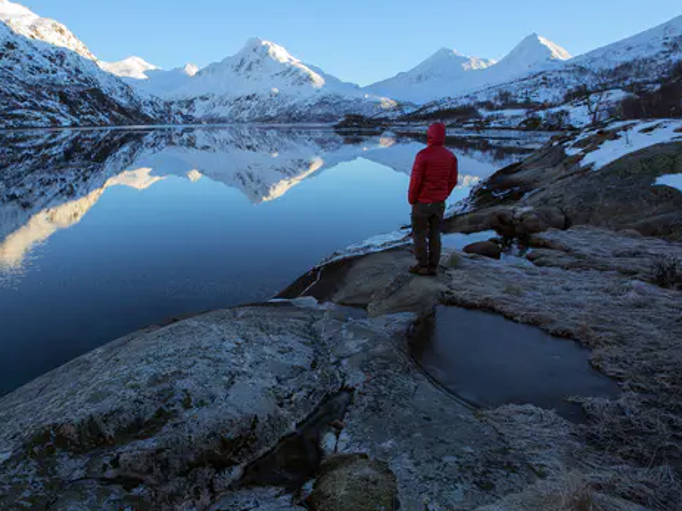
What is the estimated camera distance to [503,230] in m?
16.9

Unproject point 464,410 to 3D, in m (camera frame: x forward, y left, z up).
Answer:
(5.78, -1.36, -1.83)

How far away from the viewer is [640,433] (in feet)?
17.9

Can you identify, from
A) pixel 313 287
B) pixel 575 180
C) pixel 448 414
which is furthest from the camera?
pixel 575 180

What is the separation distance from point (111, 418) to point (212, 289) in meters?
7.76

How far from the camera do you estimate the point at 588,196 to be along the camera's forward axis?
1759 centimetres

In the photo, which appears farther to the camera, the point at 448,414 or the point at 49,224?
the point at 49,224

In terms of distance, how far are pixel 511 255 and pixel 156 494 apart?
12377 millimetres

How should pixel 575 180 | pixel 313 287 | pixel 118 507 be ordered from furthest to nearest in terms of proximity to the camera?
1. pixel 575 180
2. pixel 313 287
3. pixel 118 507

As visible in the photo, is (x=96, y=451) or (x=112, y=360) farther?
(x=112, y=360)

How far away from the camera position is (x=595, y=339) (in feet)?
25.8

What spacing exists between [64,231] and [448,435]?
1693 centimetres

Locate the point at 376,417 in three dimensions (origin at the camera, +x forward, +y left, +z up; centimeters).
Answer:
(541, -33, -186)

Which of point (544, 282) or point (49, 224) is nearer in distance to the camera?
point (544, 282)

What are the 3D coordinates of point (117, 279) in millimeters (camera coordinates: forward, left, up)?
(12089, 6545, -693)

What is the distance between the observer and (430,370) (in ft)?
22.8

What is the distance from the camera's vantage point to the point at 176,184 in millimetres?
30514

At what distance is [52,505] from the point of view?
3.29m

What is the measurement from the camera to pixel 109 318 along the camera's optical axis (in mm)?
9609

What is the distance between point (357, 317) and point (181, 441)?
5.03 metres

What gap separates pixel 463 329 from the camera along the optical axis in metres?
8.45

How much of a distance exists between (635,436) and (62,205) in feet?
78.2

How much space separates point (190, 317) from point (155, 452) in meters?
4.89
